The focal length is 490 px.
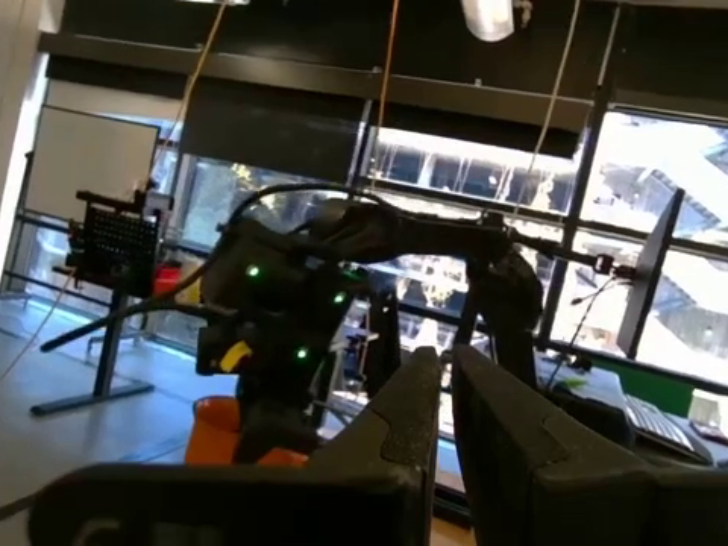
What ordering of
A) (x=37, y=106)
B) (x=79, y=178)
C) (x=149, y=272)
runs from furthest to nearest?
1. (x=37, y=106)
2. (x=79, y=178)
3. (x=149, y=272)

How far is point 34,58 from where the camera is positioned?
4.430 metres

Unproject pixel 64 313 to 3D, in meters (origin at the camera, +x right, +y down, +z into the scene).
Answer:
(-2.581, 0.351, 4.389)

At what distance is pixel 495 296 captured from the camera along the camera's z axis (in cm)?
59.3

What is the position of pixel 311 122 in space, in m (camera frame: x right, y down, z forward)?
(-0.378, -1.110, 3.659)

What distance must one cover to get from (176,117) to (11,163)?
5.405 ft

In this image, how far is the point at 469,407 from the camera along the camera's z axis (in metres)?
0.085

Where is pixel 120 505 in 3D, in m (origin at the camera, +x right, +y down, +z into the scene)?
(-0.018, 0.017, 0.037)

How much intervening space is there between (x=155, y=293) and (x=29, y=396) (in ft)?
3.777

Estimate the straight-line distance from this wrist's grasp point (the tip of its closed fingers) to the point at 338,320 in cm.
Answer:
34.4

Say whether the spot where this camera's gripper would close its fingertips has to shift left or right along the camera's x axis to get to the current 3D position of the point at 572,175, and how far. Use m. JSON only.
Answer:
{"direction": "right", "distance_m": 1.350}

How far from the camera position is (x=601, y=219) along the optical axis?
3.125 metres

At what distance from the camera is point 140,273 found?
2434 millimetres

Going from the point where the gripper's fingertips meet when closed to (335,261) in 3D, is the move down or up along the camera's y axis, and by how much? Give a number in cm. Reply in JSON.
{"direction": "up", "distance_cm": 3.0}

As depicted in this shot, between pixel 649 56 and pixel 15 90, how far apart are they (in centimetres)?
494.5

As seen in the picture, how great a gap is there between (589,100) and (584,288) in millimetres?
1178

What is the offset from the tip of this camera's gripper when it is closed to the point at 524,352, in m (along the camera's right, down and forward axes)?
(0.187, 0.082, 0.504)

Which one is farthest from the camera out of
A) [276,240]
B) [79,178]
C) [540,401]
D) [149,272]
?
[79,178]

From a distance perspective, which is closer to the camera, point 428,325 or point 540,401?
point 540,401

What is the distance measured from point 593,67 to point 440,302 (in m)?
1.785

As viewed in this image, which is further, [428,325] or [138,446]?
[428,325]

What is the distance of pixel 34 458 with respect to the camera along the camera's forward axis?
2277 mm

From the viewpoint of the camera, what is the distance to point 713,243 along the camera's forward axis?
2.908 m

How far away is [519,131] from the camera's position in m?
3.197

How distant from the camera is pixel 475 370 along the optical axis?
8.9 cm

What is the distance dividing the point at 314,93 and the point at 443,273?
1.628 metres

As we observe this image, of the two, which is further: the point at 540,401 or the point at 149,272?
the point at 149,272
